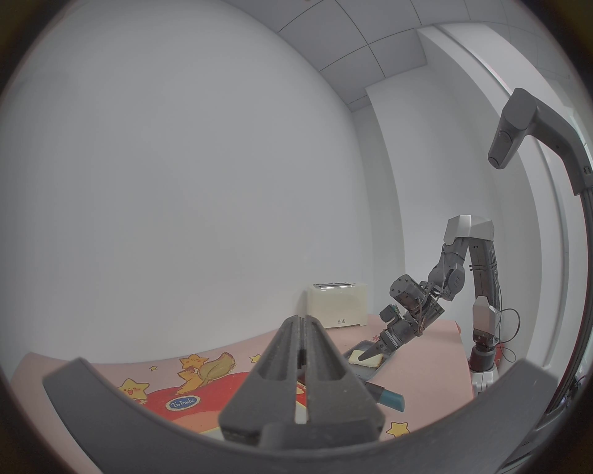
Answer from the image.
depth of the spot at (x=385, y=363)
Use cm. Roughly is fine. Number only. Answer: 31
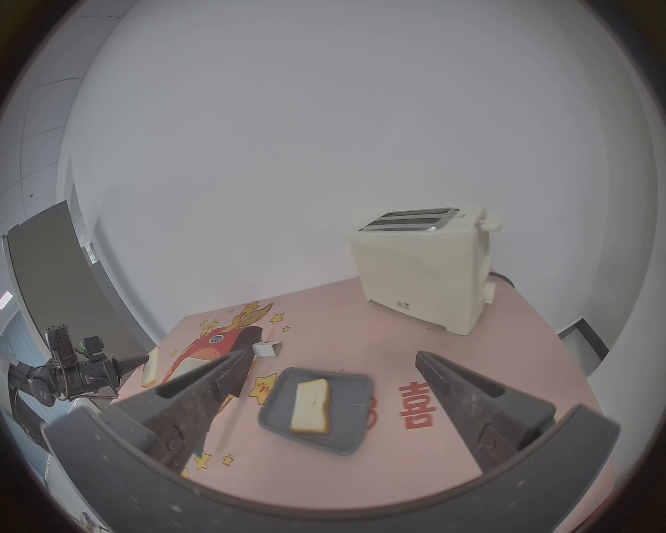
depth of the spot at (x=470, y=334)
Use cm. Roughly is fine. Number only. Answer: 22
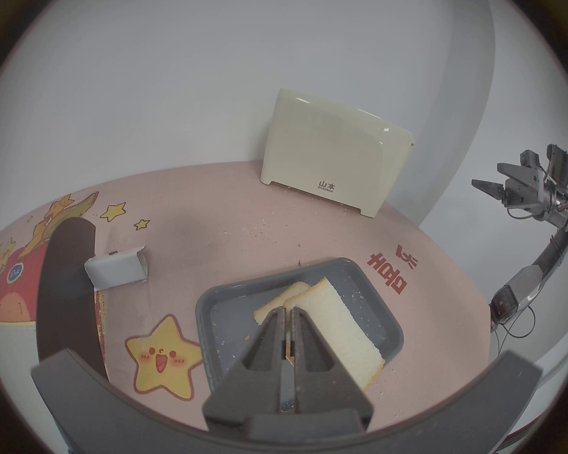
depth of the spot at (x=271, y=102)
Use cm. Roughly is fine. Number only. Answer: 28
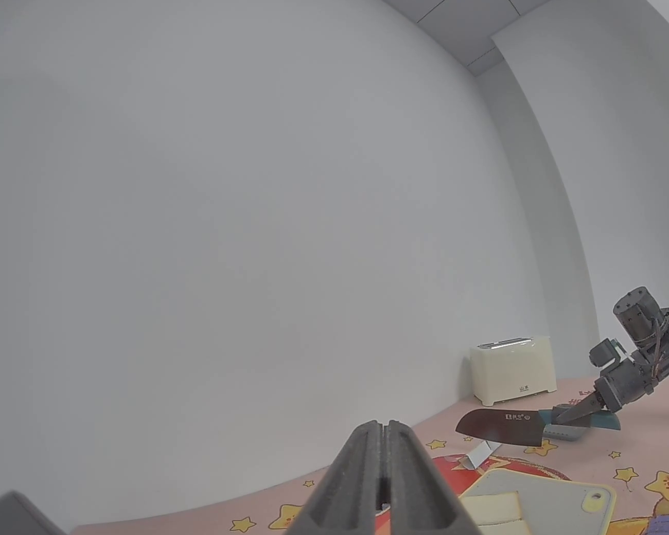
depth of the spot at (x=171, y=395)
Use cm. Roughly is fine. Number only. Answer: 37
